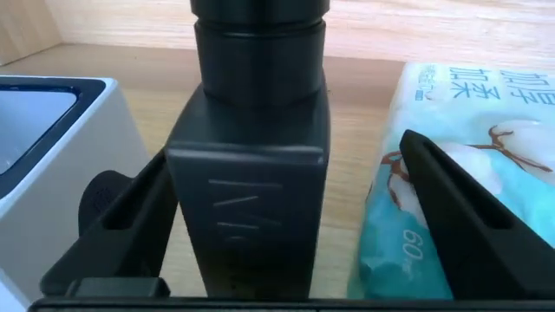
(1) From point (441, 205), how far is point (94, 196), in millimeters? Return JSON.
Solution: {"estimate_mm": 158}
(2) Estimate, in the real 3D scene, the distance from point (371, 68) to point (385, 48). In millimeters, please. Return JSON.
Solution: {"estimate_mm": 27}
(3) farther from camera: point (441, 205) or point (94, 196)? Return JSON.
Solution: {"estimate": "point (94, 196)"}
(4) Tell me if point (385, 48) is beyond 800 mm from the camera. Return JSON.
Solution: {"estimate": false}
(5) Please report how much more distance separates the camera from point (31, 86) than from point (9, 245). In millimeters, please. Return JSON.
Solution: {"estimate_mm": 54}
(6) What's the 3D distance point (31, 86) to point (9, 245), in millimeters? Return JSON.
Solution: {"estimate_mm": 98}
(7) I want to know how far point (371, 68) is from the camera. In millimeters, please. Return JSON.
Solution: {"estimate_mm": 352}
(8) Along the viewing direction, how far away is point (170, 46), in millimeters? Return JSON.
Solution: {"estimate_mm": 388}
